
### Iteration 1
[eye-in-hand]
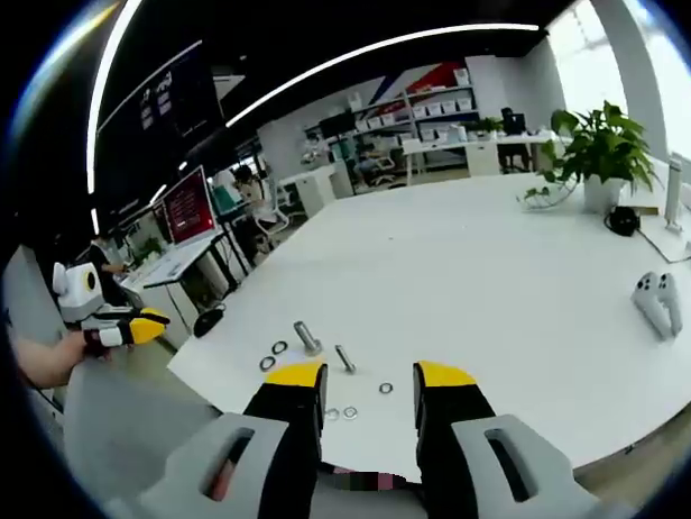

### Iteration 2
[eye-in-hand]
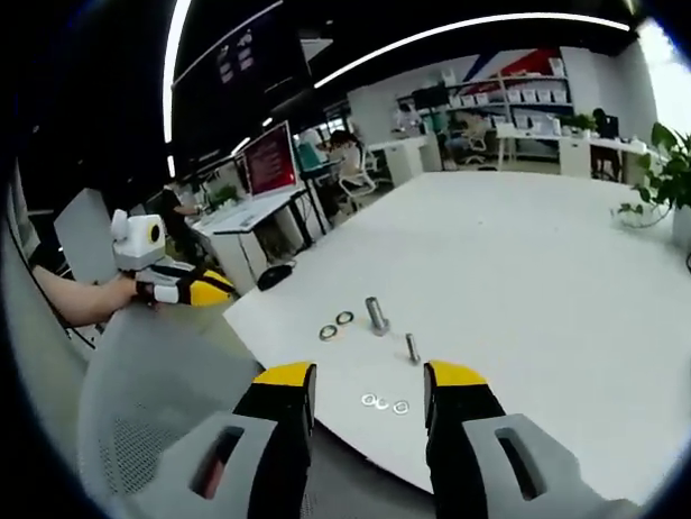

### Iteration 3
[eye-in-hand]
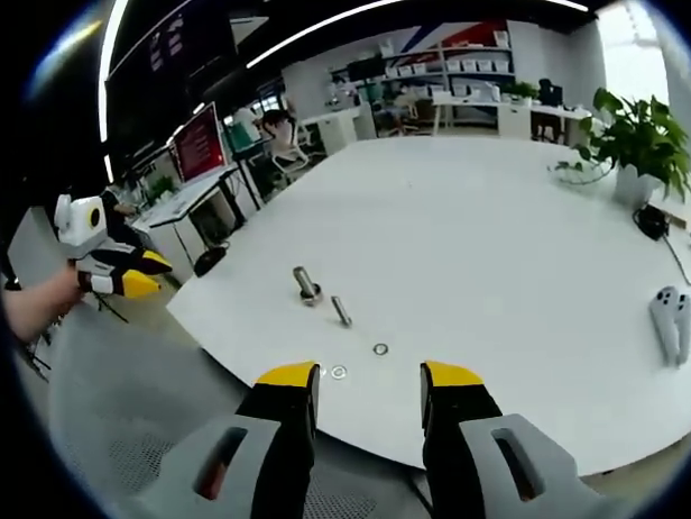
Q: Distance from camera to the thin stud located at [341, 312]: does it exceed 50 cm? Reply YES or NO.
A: NO
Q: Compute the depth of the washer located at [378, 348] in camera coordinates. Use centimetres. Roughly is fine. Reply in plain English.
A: I'd estimate 29 cm.
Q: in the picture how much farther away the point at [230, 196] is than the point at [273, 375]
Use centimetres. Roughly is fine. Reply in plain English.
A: Depth difference is 80 cm.
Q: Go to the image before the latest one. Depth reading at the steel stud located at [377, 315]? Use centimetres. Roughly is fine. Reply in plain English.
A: I'd estimate 36 cm.
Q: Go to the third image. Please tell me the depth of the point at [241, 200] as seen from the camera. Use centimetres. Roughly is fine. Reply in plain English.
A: About 239 cm.
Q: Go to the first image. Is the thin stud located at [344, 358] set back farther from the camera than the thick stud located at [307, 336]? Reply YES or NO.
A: NO
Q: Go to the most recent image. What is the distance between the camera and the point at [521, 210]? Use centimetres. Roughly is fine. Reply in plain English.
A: Approximately 41 cm.
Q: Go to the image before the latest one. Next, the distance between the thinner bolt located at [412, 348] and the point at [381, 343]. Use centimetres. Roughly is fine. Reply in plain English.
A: Approximately 8 cm.
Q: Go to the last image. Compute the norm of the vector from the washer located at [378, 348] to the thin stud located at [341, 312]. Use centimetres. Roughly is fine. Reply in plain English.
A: Somewhere around 7 cm.
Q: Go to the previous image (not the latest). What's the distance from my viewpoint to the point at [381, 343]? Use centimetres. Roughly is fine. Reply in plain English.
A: About 36 cm from the camera.
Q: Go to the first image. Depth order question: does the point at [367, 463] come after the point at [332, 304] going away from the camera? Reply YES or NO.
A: NO
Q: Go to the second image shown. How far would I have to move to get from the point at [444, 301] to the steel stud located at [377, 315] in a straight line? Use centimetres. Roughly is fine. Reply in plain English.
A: Approximately 13 cm.
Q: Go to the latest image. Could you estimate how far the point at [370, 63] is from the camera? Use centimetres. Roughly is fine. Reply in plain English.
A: It's roughly 287 cm from the lens.
